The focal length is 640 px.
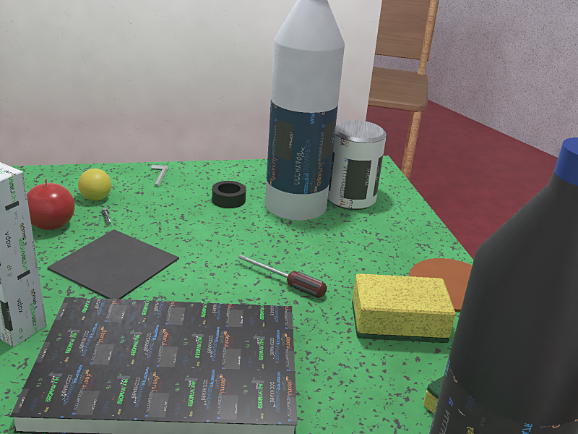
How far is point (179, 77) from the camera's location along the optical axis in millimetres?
1099

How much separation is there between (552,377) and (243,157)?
2.965 feet

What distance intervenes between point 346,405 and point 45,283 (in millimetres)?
360

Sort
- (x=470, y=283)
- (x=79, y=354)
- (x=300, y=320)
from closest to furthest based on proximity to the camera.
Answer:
(x=470, y=283)
(x=79, y=354)
(x=300, y=320)

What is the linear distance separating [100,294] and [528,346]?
486 millimetres

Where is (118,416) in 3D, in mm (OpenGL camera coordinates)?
(-141, -165, -527)

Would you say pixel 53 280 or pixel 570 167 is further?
pixel 53 280

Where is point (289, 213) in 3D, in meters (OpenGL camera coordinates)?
(0.000, 0.004, -0.865)

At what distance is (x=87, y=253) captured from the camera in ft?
2.489

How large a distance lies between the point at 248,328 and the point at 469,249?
1840 millimetres

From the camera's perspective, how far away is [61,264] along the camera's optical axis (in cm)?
73.6

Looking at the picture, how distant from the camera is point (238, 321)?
2.109ft

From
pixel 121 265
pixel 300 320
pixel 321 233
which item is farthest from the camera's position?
pixel 321 233

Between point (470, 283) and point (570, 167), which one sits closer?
point (570, 167)

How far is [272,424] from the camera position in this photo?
53.1cm

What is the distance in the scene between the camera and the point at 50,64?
1.044m

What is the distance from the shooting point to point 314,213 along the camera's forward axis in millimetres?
872

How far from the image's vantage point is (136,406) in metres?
0.537

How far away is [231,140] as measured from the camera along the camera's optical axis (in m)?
1.180

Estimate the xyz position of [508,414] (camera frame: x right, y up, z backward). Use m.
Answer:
(0.129, -0.116, -0.372)

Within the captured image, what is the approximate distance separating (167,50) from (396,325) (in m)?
0.655

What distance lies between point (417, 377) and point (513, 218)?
299mm

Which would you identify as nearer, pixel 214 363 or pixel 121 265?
pixel 214 363
